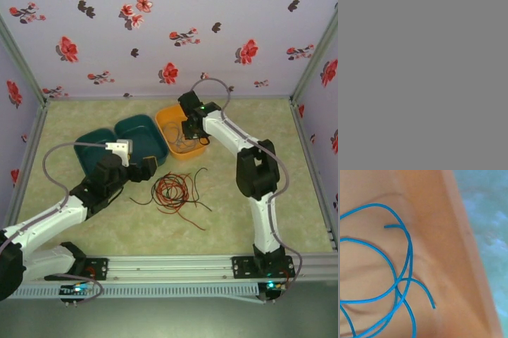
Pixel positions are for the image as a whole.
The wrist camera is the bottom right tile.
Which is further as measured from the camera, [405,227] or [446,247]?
[405,227]

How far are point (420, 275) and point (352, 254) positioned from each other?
0.165ft

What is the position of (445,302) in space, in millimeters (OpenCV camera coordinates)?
(14, 33, 167)

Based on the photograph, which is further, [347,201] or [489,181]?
[489,181]

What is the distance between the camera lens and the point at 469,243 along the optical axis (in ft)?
0.390

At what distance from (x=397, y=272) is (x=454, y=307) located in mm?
47

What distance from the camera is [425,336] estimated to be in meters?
0.174

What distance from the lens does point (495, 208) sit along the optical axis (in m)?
0.194

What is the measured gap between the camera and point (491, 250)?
193mm

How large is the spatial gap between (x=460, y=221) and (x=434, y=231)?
0.031 m

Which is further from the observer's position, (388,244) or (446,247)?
(388,244)

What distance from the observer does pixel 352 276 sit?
16.7 cm

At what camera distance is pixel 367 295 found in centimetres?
16.9

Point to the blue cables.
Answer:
(344,239)

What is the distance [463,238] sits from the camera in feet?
0.390

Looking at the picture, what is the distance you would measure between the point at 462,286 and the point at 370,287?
0.067 metres

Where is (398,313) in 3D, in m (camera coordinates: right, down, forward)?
(-0.018, 0.042, 0.173)

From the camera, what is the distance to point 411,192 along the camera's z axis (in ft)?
0.540
